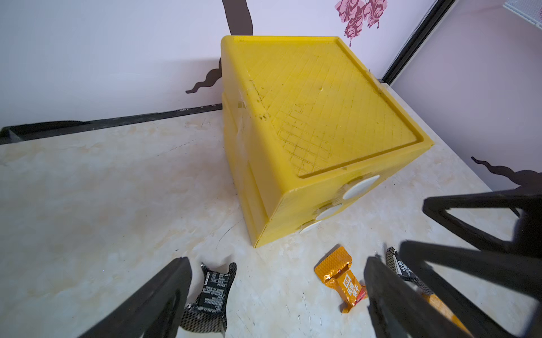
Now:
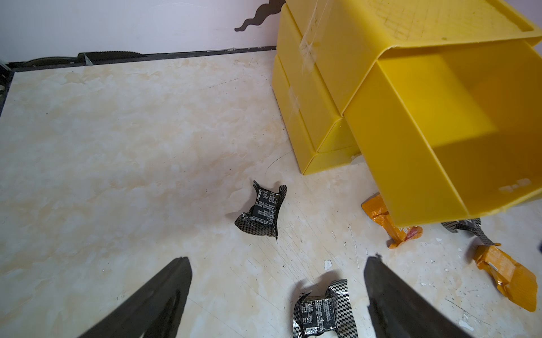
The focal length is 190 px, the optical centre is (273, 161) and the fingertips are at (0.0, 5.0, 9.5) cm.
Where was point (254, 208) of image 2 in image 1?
[201, 297]
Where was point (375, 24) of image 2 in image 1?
[280, 164]
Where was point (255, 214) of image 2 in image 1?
[202, 304]
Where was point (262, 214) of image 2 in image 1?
[209, 303]
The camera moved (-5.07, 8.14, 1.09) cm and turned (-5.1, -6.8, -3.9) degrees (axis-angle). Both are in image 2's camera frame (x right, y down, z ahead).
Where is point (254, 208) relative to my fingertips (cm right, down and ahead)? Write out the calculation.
Same point in image 1: (201, 297)
Lens distortion: small, but non-square pixels can throw off triangulation
Estimated depth: about 27.7 cm
Right of the camera: about -2.7 cm
Down from the camera: about 6.5 cm
Offset = (right, down, depth) - fingertips = (-2.7, 6.5, 27.7) - (0.0, 5.0, 9.5) = (-2.7, 1.5, 18.2) cm
Between the fingers? no
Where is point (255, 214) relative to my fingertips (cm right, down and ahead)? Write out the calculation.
Same point in image 1: (202, 304)
Lens distortion: small, but non-square pixels can throw off triangulation
Estimated depth: about 27.3 cm
Right of the camera: about -2.5 cm
Down from the camera: about 7.2 cm
Offset = (right, down, depth) - fingertips = (-2.5, 7.2, 27.3) - (0.0, 5.0, 9.5) = (-2.5, 2.2, 17.8) cm
Between the fingers? no
